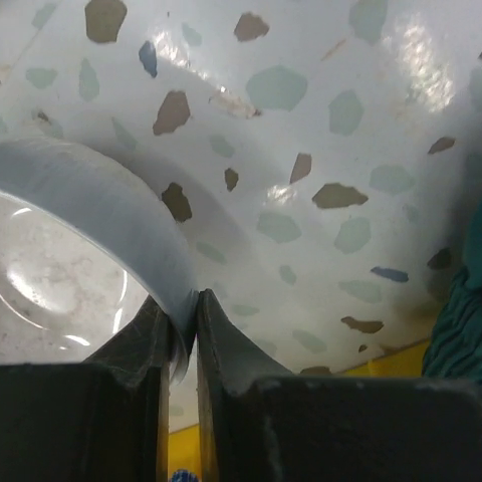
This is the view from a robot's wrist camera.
What's the left-right separation from the fingertips to the green cloth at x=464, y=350? Tell me briefly.
9.1 centimeters right.
